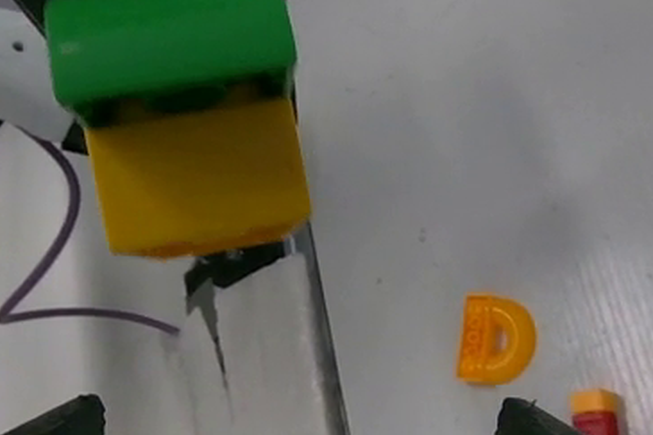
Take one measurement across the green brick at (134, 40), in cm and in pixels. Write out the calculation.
True span ~ 3.1 cm
Edge pixels: (48, 52), (288, 21)
Apparent span = sqrt((288 - 48)**2 + (52 - 21)**2) = 242 px
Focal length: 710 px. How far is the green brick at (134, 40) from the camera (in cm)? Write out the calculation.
Depth = focal length * true span / apparent span = 710 * 3.1 / 242 = 9.1 cm
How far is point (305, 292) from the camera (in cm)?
48.2
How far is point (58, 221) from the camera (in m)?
0.757
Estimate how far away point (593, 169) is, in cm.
36.2
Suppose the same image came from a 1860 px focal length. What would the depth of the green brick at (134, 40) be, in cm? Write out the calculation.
Depth = focal length * true span / apparent span = 1860 * 3.1 / 242 = 23.8 cm
